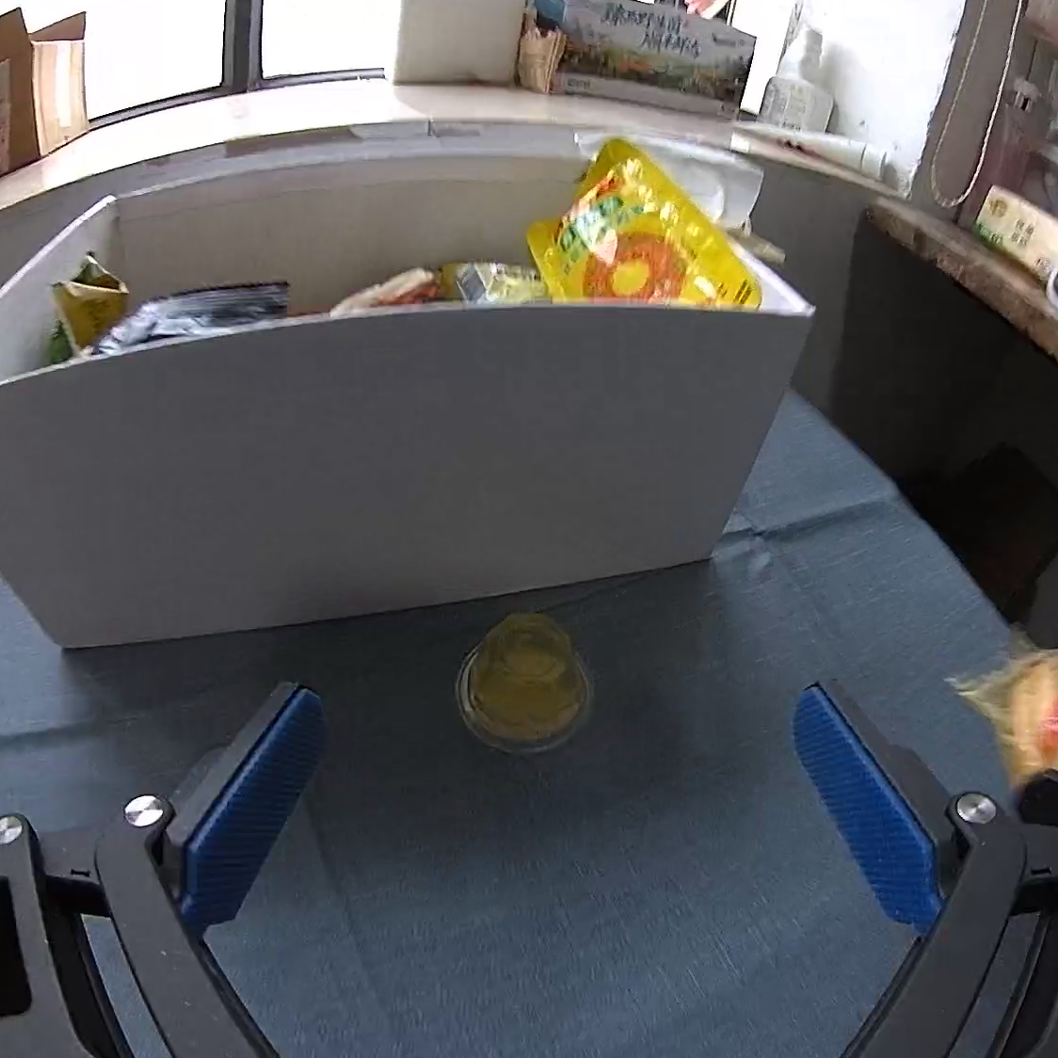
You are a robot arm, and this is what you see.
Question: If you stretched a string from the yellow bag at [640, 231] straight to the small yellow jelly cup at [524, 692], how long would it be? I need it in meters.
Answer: ~0.190 meters

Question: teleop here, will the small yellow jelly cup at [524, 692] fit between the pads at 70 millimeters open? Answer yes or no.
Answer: Yes

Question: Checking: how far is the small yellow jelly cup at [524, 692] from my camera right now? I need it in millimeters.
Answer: The depth is 183 millimeters.

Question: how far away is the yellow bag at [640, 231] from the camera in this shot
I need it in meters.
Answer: Around 0.225 meters.

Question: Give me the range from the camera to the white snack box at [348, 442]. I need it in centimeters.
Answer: Its depth is about 14.5 centimeters.

